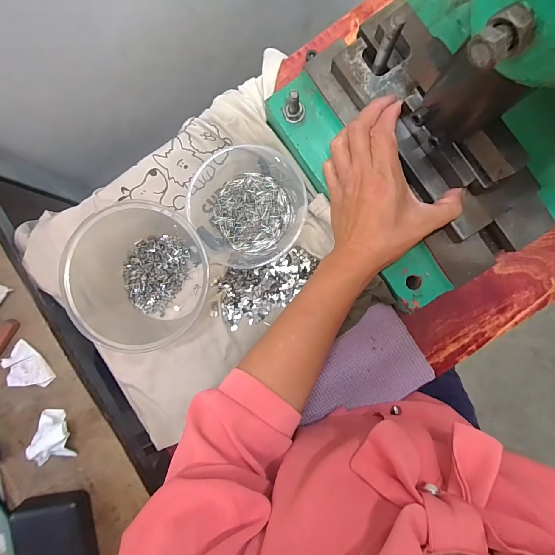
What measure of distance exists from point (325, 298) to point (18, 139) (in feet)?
1.596

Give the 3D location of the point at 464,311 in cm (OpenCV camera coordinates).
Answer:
(21.5, 3.9, 38.6)

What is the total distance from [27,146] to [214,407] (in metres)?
0.472

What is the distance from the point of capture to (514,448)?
1088 millimetres

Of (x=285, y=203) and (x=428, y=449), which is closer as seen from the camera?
(x=428, y=449)

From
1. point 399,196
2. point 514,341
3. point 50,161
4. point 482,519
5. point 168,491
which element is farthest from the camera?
point 514,341

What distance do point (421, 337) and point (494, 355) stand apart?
917mm

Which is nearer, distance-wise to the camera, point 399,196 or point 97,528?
point 399,196

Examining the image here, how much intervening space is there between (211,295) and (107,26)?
13.00 inches

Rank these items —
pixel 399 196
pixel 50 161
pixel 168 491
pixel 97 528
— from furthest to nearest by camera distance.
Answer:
pixel 50 161 > pixel 97 528 > pixel 399 196 > pixel 168 491

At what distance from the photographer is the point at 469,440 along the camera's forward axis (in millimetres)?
242

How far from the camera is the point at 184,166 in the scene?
396 mm

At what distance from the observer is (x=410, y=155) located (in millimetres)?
300

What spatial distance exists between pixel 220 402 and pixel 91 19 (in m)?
0.427

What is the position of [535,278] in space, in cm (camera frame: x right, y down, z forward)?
(29.3, 0.2, 38.3)

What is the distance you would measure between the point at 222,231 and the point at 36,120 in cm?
31.8

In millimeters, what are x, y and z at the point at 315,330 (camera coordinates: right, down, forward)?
(32, 44, 284)

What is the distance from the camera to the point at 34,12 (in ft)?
1.130

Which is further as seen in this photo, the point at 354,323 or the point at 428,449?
the point at 354,323

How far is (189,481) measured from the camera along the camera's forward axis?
0.753 ft

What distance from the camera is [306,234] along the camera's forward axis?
14.65 inches

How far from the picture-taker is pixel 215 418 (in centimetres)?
27.1

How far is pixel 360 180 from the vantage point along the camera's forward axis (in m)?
0.283
